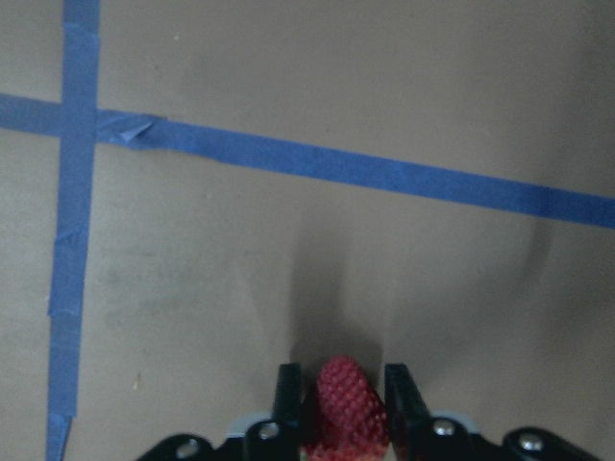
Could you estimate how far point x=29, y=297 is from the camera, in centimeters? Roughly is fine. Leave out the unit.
15

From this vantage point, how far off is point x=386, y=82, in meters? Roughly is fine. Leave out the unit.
0.13

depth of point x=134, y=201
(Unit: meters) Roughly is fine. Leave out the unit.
0.14

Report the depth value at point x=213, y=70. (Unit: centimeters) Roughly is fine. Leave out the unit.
13

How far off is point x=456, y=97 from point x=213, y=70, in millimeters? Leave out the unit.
74

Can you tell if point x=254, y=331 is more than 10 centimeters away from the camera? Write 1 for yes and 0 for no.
1

